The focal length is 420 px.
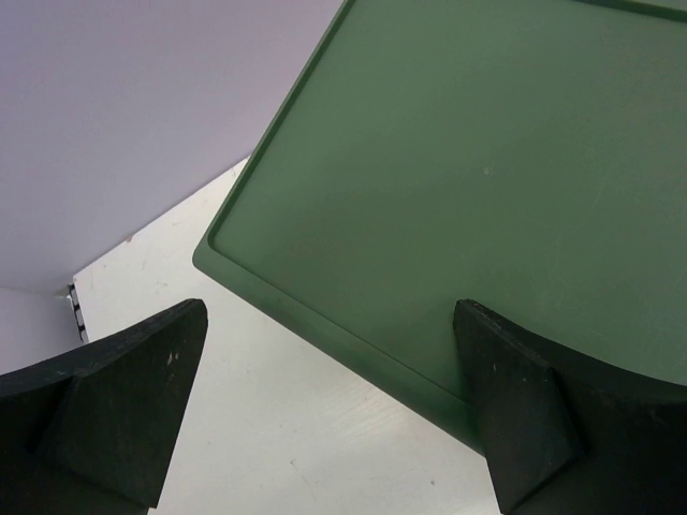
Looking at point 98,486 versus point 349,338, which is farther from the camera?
point 349,338

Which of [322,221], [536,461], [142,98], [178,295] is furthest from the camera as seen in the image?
[178,295]

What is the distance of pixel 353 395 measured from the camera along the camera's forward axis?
14.52 inches

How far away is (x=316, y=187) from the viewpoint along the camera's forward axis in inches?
7.25

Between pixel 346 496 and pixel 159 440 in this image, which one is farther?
pixel 346 496

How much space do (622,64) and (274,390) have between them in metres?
0.35

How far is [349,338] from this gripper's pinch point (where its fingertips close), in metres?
0.02

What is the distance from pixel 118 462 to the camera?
9.5 centimetres

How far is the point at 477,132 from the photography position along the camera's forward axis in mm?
169

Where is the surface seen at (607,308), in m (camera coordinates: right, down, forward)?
(0.087, 0.015, 0.139)

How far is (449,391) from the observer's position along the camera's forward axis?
0.487 feet

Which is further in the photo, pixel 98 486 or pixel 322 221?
pixel 322 221

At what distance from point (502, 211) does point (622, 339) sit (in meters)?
0.06

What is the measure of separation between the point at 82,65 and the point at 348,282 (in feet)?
0.91

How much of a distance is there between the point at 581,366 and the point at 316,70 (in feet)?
0.57

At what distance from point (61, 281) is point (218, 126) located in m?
0.28

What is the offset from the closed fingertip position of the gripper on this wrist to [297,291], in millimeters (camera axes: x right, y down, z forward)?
(-14, -5, 25)

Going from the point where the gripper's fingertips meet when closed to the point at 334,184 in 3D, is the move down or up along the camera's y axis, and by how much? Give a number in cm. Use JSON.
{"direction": "up", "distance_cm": 5.1}

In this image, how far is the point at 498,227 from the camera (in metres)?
0.16

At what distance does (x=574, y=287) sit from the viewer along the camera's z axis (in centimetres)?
14.4

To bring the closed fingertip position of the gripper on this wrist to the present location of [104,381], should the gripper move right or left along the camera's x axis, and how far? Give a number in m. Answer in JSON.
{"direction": "left", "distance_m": 0.046}

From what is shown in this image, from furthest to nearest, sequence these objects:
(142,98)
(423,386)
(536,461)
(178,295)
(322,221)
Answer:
(178,295), (142,98), (322,221), (423,386), (536,461)

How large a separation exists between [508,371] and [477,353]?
0.03 m

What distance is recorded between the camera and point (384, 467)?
1.142 feet

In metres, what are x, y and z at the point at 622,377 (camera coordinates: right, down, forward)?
(0.052, 0.021, 0.078)

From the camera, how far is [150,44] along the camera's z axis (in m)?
0.31

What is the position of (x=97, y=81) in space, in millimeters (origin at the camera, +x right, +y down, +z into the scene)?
(-188, -138, 313)
